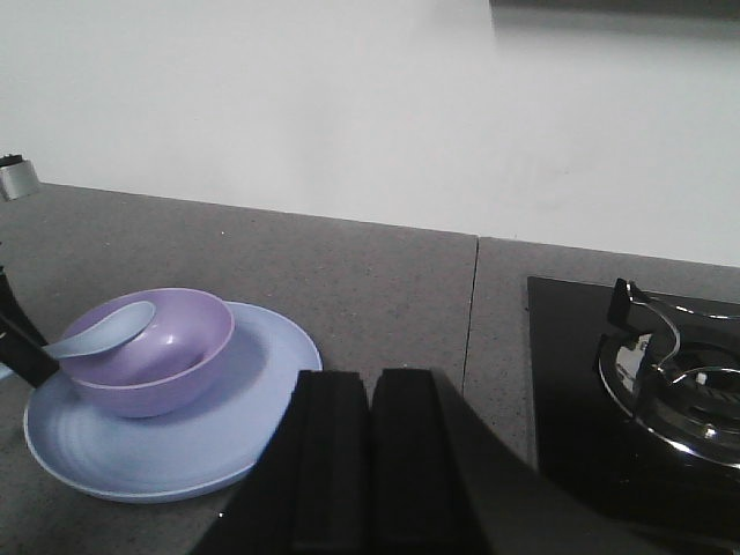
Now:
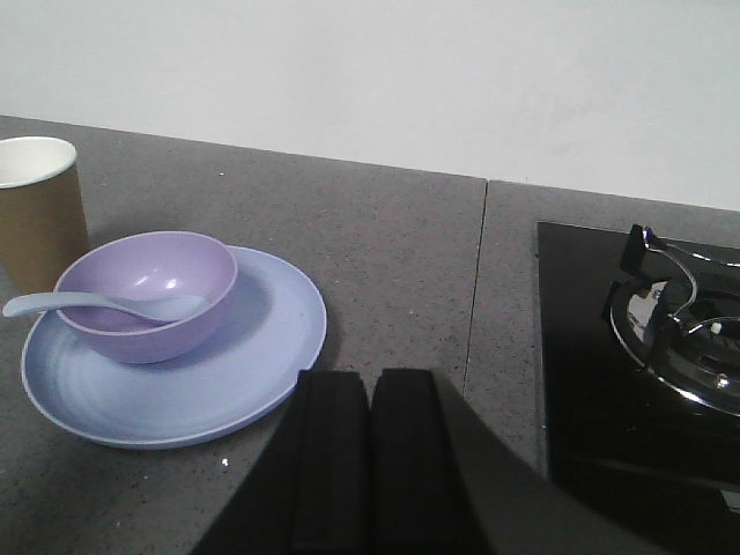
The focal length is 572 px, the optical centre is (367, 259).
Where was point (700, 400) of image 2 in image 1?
[689, 450]
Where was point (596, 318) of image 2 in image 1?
[586, 370]
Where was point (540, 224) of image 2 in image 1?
[530, 279]
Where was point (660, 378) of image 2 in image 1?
[649, 429]
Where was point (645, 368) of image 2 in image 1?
[634, 418]
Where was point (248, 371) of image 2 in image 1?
[244, 425]
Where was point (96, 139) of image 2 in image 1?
[101, 201]
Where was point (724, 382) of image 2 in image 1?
[711, 432]
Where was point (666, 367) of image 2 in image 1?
[654, 417]
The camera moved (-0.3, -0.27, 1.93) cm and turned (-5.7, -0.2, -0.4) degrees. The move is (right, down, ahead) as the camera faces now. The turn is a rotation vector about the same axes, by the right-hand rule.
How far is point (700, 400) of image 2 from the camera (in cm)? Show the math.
Same point in image 1: (689, 450)
Lens distortion: small
Without the rotation = (689, 450) rotated by (5.7, 0.2, 0.4) degrees = (682, 391)
Disparity in x = 682 - 700 = -18 px
Pixels from centre = 682 - 367 = 315 px
Depth = (focal length · move right - pixels from centre · move ahead) / disparity = (572 · (-0.3) - 315 · 1.93) / (-18) = (-171.6 - 607.95) / (-18) = -779.55 / (-18) = 43.3 cm
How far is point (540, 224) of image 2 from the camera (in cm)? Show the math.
Same point in image 1: (530, 279)
Lens distortion: small
Without the rotation = (530, 279) rotated by (5.7, 0.2, 0.4) degrees = (532, 223)
Disparity in x = 532 - 540 = -8 px, too small to triangulate
Depth ≈ 64.6 cm
